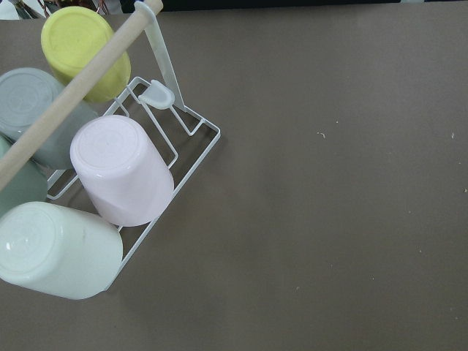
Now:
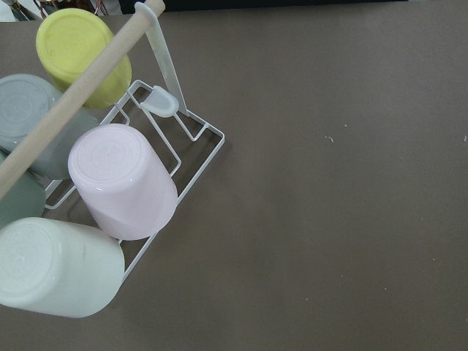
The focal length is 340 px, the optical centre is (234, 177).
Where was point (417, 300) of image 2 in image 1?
[404, 289]
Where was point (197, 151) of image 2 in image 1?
[194, 145]
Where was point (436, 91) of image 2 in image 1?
[426, 89]
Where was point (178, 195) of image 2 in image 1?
[175, 186]
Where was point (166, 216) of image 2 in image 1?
[162, 204]
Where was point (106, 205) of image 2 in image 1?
[105, 192]
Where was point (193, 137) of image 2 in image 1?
[190, 132]
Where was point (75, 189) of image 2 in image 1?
[77, 179]
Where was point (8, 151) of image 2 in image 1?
[13, 140]
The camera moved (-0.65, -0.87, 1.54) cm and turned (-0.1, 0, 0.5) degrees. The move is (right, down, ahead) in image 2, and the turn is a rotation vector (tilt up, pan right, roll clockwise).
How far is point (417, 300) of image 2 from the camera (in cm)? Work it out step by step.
Same point in image 1: (404, 289)
Lens distortion: small
Corrected for the turn = (404, 289) rotated by (0.1, 0, -0.5) degrees = (405, 287)
Parallax in y = 287 - 300 = -13 px
Pixels from centre = 287 - 177 = 110 px
Depth = (focal length * move down - pixels from centre * move ahead) / parallax = (340 * (-0.87) - 110 * 1.54) / (-13) = (-295.8 - 169.4) / (-13) = -465.2 / (-13) = 35.8 cm
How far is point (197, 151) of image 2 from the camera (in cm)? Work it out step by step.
Same point in image 1: (194, 145)
Lens distortion: small
Corrected for the turn = (194, 145) rotated by (0.1, 0, -0.5) degrees = (194, 145)
Parallax in y = 145 - 151 = -6 px, too small to triangulate
Estimated depth: about 40.2 cm
